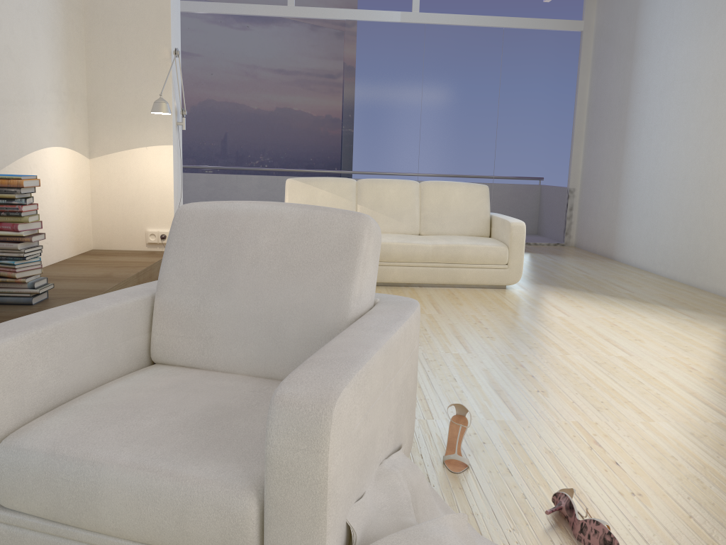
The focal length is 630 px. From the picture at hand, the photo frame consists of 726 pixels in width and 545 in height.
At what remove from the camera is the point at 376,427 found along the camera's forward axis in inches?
55.3

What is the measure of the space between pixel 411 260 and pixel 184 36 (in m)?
8.96

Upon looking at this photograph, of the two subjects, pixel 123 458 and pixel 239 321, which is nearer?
pixel 123 458

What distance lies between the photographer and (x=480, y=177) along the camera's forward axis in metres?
8.22

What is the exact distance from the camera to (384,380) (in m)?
1.45

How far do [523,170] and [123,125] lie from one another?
16.6ft

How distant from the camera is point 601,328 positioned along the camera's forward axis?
13.2ft

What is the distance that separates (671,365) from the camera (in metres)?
3.30

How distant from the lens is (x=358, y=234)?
1738 mm

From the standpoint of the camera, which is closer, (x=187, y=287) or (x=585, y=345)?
(x=187, y=287)

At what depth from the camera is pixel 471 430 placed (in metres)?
2.38

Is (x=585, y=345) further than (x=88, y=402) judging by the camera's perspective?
Yes

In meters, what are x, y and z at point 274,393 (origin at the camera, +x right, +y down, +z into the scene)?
(-0.16, 0.22, 1.17)

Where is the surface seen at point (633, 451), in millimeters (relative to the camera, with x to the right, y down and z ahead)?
(968, 640, 2249)

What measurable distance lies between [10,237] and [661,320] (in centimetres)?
408

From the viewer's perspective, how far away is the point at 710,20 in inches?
217

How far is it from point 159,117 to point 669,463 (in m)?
4.70

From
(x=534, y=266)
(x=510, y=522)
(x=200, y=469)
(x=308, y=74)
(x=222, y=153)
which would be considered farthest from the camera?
(x=308, y=74)

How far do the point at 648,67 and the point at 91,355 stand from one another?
658 cm

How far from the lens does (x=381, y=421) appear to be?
145cm

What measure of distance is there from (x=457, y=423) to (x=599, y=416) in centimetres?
72

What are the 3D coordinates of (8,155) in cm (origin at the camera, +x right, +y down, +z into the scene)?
(-228, -75, 404)

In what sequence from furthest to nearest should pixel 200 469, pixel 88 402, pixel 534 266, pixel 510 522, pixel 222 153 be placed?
pixel 222 153 > pixel 534 266 > pixel 510 522 > pixel 88 402 > pixel 200 469
